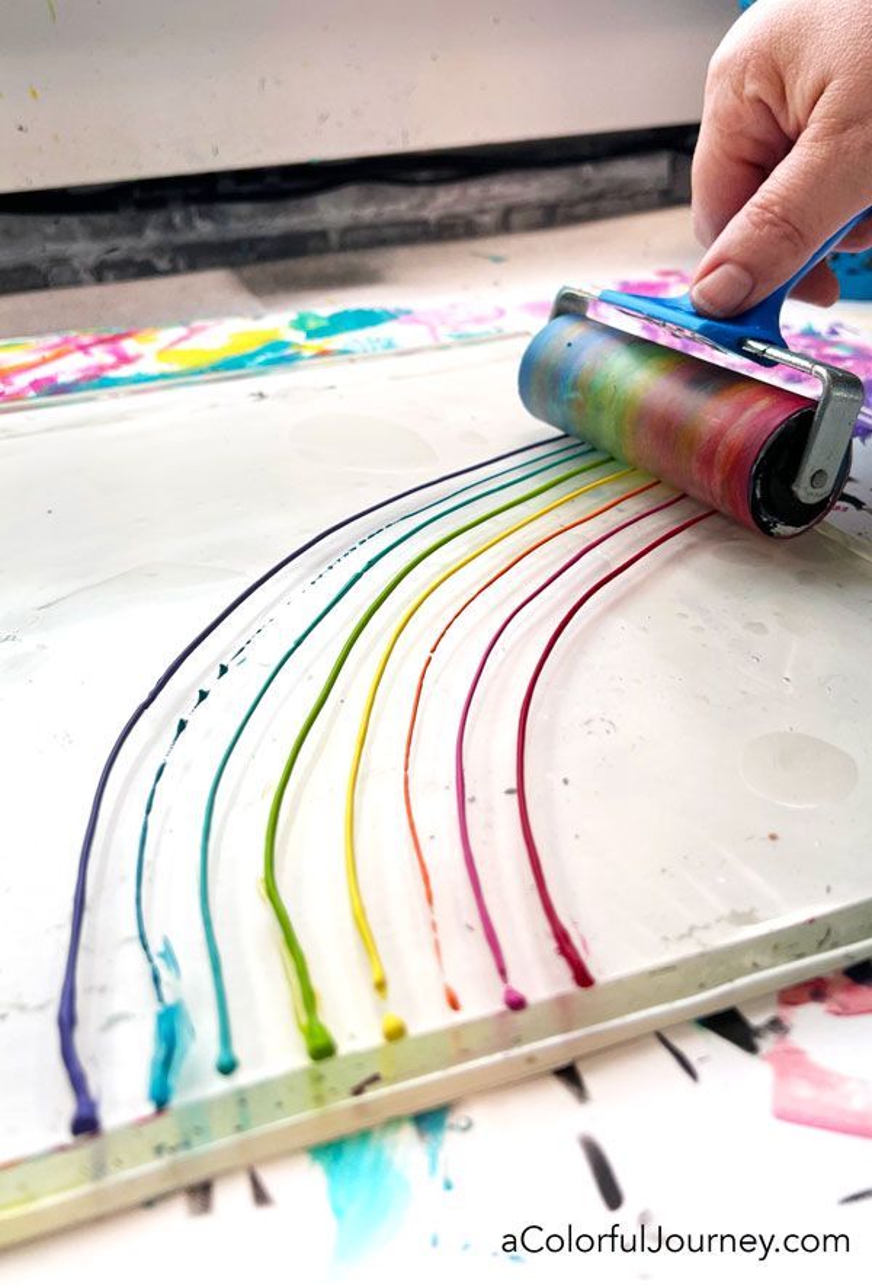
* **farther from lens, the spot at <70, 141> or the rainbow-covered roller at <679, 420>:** spot at <70, 141>
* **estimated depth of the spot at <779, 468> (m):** 0.48
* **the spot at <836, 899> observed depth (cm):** 38
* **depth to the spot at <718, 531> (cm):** 50
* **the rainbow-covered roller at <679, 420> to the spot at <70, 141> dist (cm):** 29
